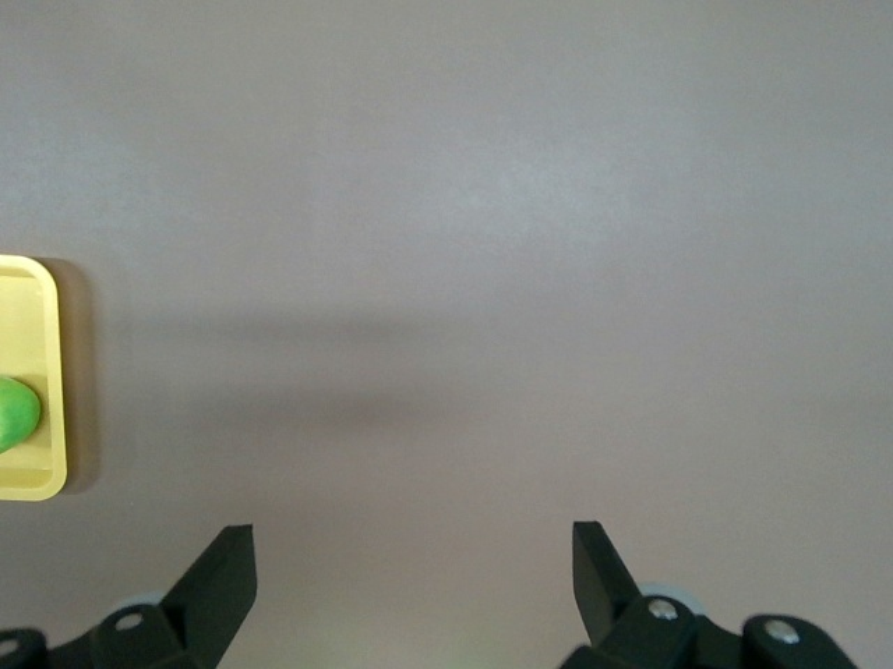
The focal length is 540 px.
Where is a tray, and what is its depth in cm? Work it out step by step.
Position in the image: (32, 466)
Opposite edges: (33, 261), (33, 499)
Span in pixels = 499 - 261 = 238 px
Physical span ≈ 25.8 cm
Distance = focal length · physical span / span in pixels = 540 · 25.8 / 238 = 58.5 cm
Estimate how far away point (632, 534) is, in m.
0.626
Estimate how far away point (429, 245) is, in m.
0.570
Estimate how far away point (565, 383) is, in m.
0.596
